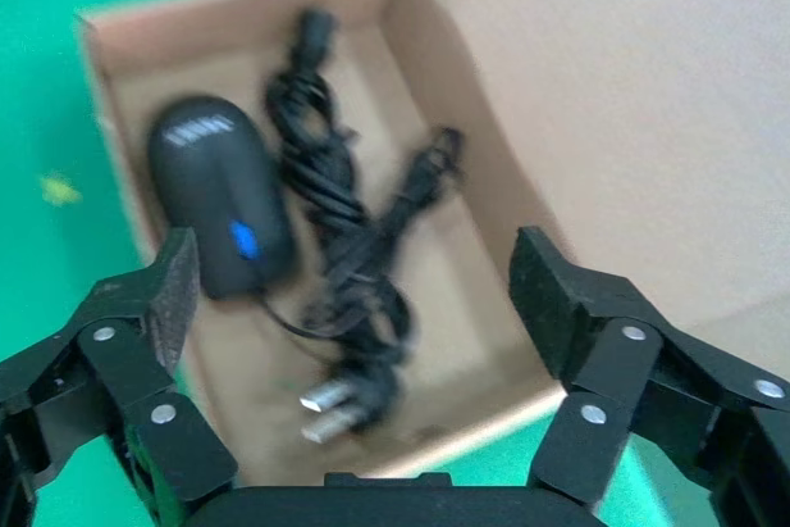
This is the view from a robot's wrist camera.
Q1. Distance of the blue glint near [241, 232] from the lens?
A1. The blue glint near [241, 232] sits about 284 mm away.

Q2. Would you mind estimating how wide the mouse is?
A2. Something like 63 mm.

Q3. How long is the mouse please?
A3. Around 109 mm long.

